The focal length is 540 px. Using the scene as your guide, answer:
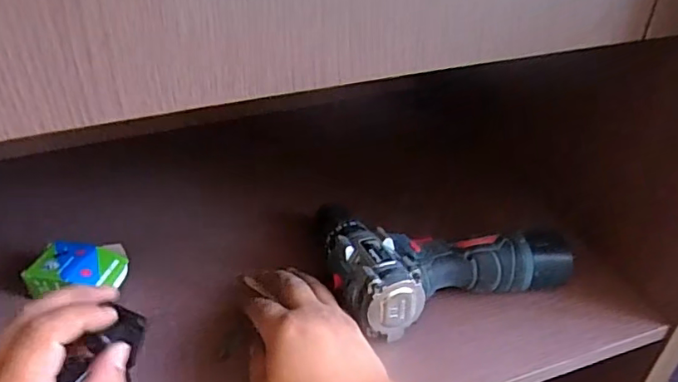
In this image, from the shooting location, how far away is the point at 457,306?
477mm

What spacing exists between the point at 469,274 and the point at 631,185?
0.177m

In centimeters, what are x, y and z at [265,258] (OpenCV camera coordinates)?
(-7.4, 6.8, 54.2)

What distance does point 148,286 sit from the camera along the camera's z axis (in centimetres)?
50.4

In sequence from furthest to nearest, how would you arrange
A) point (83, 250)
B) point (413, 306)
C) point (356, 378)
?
point (83, 250) > point (413, 306) > point (356, 378)

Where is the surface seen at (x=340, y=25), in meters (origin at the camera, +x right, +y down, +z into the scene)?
(0.001, -0.090, 0.295)

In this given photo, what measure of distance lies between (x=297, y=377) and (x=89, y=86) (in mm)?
226

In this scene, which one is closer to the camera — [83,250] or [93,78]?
[93,78]

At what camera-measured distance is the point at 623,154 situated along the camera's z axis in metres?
0.507

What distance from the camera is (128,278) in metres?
0.513

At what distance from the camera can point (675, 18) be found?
0.377 metres

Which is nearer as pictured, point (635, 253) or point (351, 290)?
point (351, 290)

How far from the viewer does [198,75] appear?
281 millimetres

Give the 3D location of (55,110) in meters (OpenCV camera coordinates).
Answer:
(-0.139, -0.040, 0.264)

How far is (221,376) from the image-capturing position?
42.8cm

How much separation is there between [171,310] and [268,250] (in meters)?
0.118

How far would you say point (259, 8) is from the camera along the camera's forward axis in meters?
0.273

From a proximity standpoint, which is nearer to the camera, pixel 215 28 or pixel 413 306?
pixel 215 28

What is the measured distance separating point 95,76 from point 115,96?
1.4cm

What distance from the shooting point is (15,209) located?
61.2 centimetres

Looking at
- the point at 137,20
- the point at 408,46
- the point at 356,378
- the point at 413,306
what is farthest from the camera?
the point at 408,46

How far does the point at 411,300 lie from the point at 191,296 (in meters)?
0.202

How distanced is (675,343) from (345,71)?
400 mm
